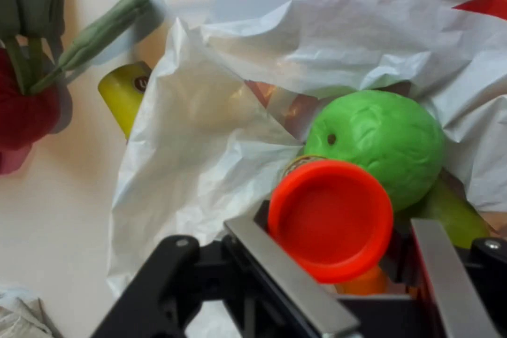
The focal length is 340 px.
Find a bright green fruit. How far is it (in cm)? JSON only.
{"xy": [376, 130], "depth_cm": 18.7}
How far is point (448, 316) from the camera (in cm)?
7.7
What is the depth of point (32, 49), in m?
0.252
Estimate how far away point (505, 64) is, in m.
0.191
